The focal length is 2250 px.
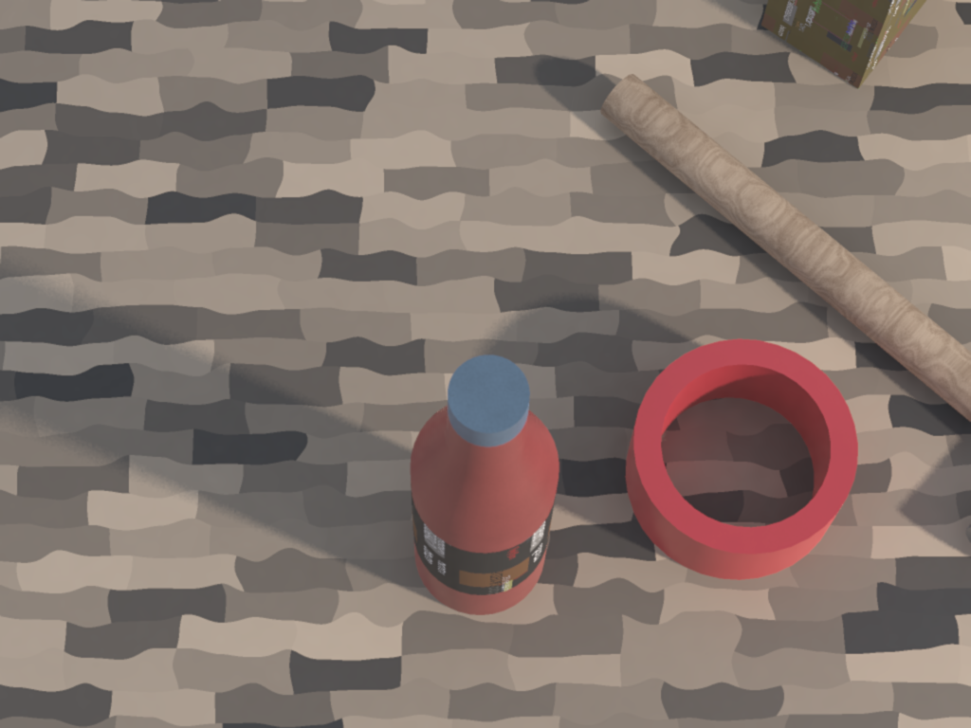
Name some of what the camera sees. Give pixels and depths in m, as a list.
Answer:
- bottle [483, 490]: 0.869 m

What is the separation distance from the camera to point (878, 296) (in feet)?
3.451

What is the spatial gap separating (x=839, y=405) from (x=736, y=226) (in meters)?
0.117

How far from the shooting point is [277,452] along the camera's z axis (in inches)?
41.30

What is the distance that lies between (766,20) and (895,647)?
1.042ft

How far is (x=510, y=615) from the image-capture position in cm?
102.5

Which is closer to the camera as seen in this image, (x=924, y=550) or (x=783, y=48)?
(x=924, y=550)

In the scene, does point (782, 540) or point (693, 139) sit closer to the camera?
point (782, 540)

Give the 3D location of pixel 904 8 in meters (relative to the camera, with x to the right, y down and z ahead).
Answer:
(0.200, -0.170, 1.076)

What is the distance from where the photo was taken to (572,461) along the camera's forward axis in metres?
1.050

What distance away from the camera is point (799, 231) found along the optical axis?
106.2 cm

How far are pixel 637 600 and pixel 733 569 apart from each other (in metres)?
0.047

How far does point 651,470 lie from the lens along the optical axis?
39.33 inches

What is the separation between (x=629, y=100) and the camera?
1.083 m

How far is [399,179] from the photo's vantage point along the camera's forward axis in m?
1.095

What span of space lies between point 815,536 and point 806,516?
15 mm

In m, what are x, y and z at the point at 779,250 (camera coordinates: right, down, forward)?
(0.139, -0.054, 1.066)
